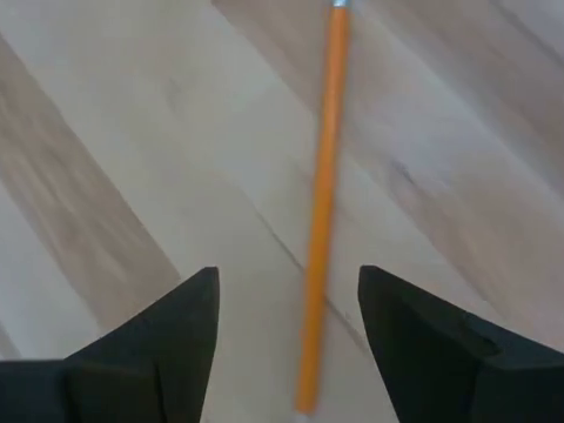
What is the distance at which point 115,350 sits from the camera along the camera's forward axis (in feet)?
0.192

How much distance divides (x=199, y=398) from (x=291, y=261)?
0.079 metres

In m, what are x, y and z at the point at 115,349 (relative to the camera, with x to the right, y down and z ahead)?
(-0.027, 0.022, 0.059)

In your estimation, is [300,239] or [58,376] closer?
[58,376]

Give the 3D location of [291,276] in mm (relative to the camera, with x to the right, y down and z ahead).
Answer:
(4, 26, 155)

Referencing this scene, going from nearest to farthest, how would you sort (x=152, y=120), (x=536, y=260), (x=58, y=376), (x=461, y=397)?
(x=58, y=376) → (x=461, y=397) → (x=536, y=260) → (x=152, y=120)

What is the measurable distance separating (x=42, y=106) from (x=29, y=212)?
5.2 centimetres

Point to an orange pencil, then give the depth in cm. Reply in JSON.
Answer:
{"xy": [322, 200], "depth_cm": 15.3}

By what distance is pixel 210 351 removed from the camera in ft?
0.305

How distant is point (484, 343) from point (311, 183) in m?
0.099

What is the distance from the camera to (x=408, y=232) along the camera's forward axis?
0.492 feet

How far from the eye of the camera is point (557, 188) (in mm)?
143

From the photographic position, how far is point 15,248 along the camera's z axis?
0.577 feet

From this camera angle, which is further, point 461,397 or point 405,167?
point 405,167

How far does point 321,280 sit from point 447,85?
0.293 ft

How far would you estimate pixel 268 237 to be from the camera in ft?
0.517

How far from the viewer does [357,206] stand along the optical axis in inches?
6.03

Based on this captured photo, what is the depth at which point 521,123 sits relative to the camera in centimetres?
14.6
